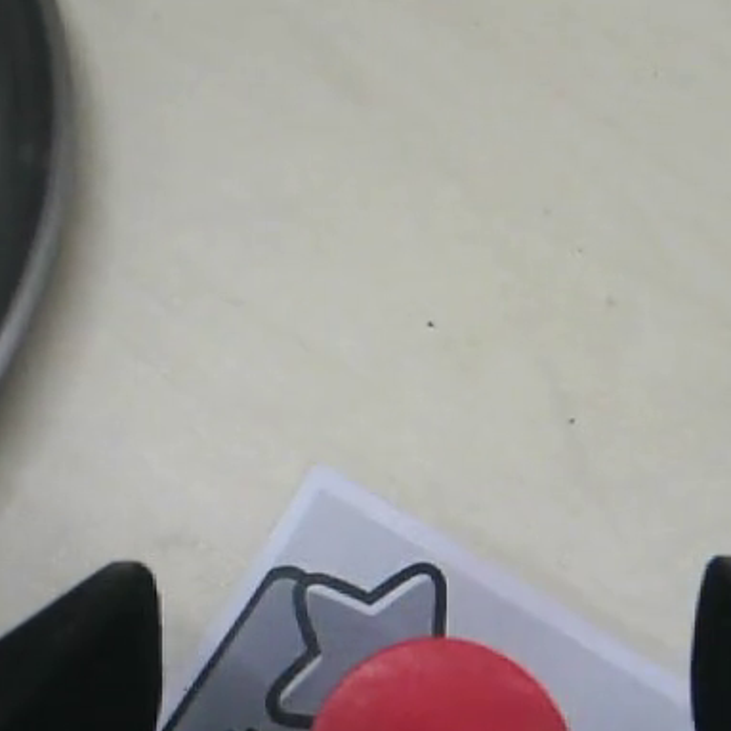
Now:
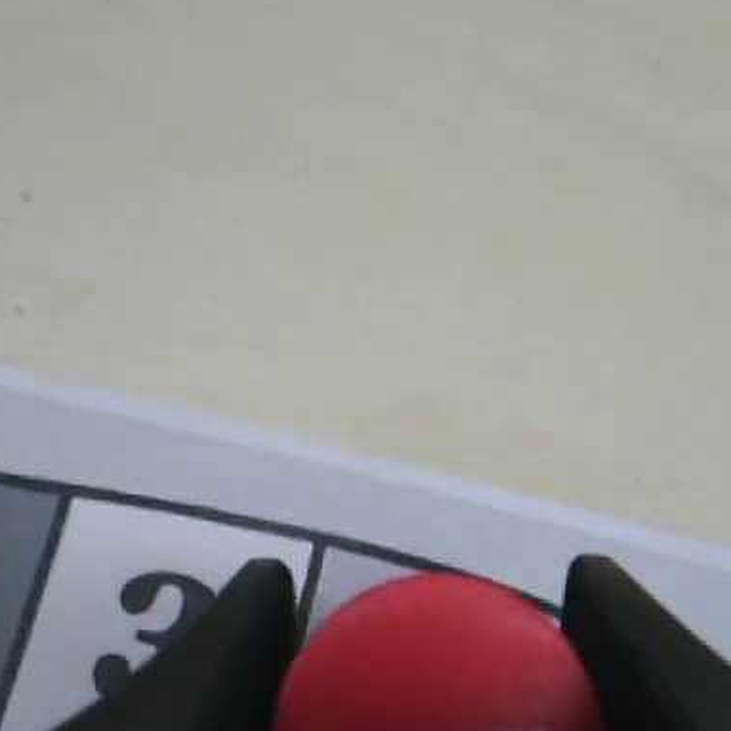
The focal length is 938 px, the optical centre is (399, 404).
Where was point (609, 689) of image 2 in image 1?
on the gripper
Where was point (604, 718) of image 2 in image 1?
on the gripper
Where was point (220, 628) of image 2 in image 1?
on the gripper
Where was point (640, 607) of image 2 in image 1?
on the gripper
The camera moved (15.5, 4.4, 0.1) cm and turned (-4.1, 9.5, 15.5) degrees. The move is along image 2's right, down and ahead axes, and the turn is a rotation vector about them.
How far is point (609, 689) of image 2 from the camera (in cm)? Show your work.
Match in image 1: it moves with the camera, so can't triangulate
Depth ≈ 9.6 cm
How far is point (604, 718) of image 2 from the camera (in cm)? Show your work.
Match in image 1: it moves with the camera, so can't triangulate
Depth ≈ 9.6 cm
